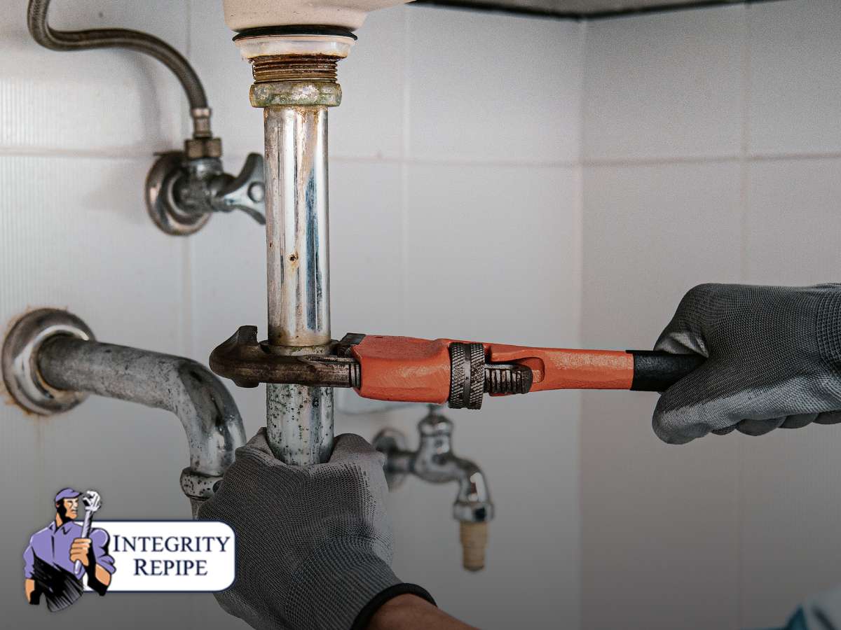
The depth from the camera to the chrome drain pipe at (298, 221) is 76.4 cm.
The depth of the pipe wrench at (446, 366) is 74.7 cm.
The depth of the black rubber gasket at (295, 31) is 74.6 cm.
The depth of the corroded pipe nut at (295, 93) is 75.4 cm.
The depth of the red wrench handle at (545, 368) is 77.1 cm.
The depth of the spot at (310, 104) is 75.9 cm.
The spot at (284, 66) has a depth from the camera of 75.4 cm.
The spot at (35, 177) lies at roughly 90.4 cm from the camera.
